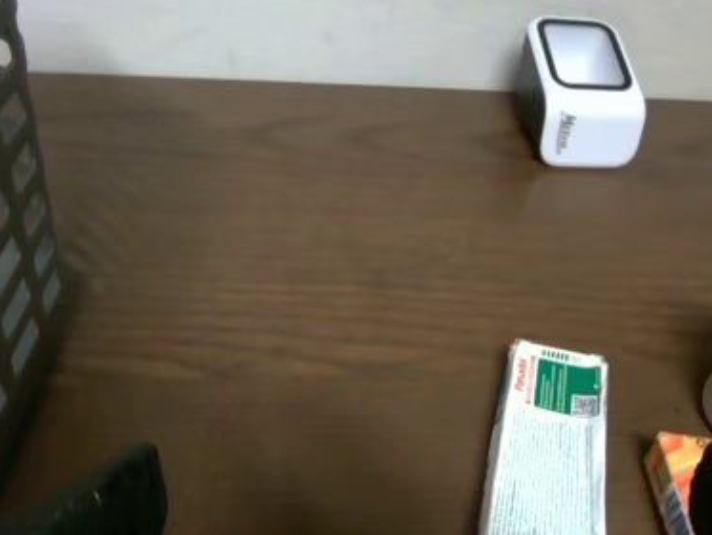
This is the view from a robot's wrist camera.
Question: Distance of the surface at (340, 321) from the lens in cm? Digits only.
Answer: 37.6

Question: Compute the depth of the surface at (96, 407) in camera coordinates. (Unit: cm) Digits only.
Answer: 32.8

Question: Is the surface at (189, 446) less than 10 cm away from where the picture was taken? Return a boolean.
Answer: false

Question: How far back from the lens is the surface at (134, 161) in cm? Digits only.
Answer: 49.4

